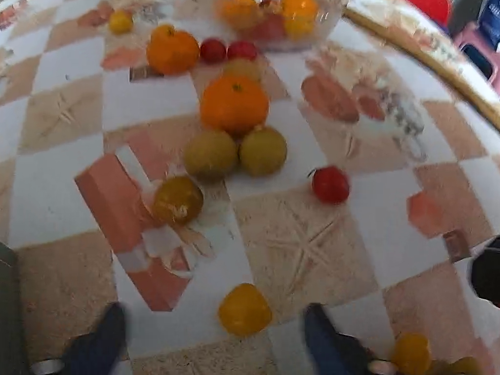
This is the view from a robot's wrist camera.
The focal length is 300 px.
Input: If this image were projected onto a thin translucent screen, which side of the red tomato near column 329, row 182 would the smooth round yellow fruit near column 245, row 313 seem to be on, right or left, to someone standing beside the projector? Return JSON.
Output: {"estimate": "left"}
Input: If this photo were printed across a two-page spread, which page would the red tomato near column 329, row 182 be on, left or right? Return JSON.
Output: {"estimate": "right"}
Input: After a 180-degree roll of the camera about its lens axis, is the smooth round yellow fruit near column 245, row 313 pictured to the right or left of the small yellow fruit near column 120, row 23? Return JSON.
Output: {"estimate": "left"}
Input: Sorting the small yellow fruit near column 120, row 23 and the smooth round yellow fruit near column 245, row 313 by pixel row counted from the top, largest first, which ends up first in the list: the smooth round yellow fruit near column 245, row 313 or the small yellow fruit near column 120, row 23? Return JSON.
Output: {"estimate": "the smooth round yellow fruit"}
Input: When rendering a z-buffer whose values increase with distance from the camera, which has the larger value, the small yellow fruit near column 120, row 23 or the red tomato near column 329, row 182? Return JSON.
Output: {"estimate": "the small yellow fruit"}
